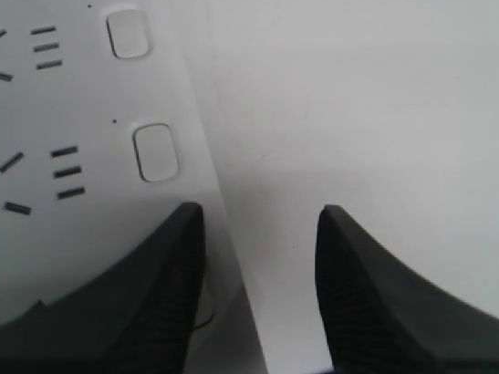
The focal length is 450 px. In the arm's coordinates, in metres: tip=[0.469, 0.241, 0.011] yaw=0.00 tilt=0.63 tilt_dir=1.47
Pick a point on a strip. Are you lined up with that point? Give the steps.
Strip: at (15, 160)
Going straight down, the gripper lands at: (252, 261)
Error right in the picture: about -0.066 m
Error up in the picture: about 0.026 m
Picture right, in the arm's axes = (cos(yaw), sin(yaw)) = (cos(0.00), sin(0.00)) = (1.000, 0.000)
Picture up, in the arm's axes = (-sin(yaw), cos(yaw)) = (0.000, 1.000)
Move = error right * picture right + error up * picture up = -0.066 * (1.000, 0.000) + 0.026 * (0.000, 1.000) = (-0.066, 0.026) m
Goal = tip + move = (0.469, 0.241) + (-0.066, 0.026) = (0.403, 0.267) m
Length of the move = sqrt((-0.066)^2 + 0.026^2) = 0.071 m
Lined up (within 0.02 m)? 0.071 >= 0.02, so no
